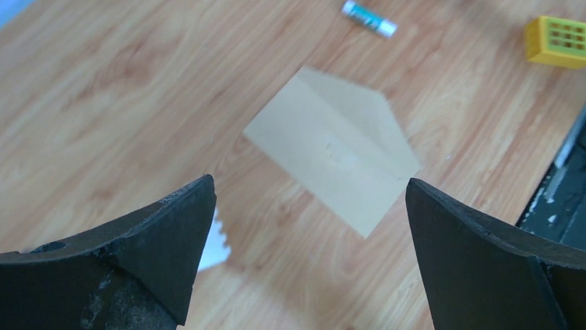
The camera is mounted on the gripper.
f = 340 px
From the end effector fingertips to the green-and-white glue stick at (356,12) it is 40.5 cm.
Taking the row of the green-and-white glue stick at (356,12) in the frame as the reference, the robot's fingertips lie below it.
